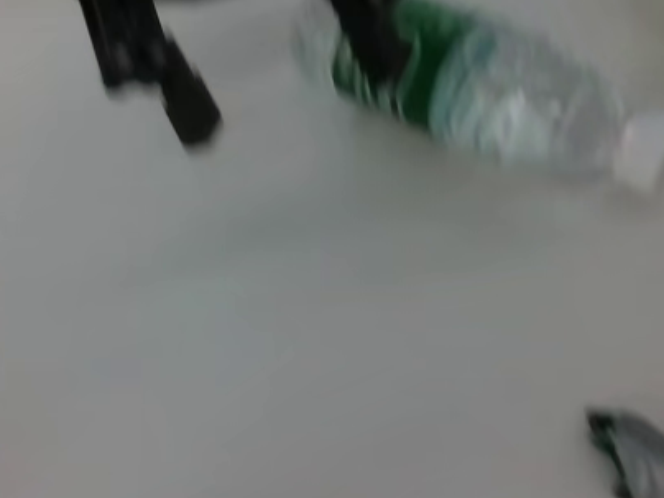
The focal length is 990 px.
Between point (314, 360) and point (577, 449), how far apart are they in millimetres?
99

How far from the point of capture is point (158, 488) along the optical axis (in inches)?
13.84

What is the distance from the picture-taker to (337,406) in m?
0.361

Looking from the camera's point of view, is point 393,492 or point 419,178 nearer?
point 393,492

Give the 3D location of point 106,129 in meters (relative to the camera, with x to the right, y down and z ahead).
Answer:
(-0.101, -0.054, 0.445)

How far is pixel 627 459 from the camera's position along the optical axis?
12.88 inches

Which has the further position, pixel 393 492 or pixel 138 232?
pixel 138 232

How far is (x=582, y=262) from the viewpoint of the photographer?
38.3 cm

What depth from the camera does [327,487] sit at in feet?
1.133

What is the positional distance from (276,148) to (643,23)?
17.4cm

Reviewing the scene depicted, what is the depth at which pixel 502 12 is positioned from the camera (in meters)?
0.456

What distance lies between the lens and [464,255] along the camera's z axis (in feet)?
1.279

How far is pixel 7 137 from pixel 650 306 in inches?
11.18

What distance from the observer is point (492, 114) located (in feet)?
1.203

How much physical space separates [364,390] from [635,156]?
13.4cm

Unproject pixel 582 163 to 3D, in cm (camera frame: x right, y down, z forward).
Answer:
(9.5, -3.2, 37.8)

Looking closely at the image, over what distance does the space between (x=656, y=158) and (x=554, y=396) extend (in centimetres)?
9.7

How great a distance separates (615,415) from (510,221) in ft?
0.297

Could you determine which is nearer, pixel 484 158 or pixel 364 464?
pixel 364 464

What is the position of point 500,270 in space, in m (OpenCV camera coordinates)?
(0.065, 0.008, 0.385)

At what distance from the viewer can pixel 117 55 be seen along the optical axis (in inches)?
10.61
